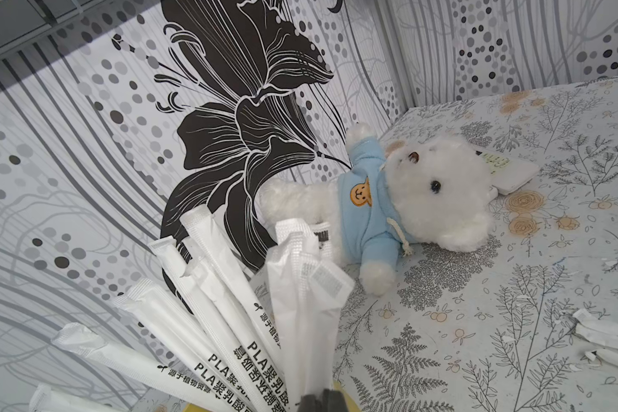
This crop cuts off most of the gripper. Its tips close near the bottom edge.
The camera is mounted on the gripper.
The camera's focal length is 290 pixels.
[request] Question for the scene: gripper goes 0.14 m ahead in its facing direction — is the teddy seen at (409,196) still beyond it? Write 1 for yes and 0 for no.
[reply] 1
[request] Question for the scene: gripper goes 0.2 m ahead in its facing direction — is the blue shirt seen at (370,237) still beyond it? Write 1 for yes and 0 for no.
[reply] 1
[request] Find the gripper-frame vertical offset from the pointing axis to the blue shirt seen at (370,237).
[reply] 2.6 in down
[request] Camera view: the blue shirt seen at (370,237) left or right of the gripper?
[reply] right
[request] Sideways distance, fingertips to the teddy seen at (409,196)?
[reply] 4.1 in right
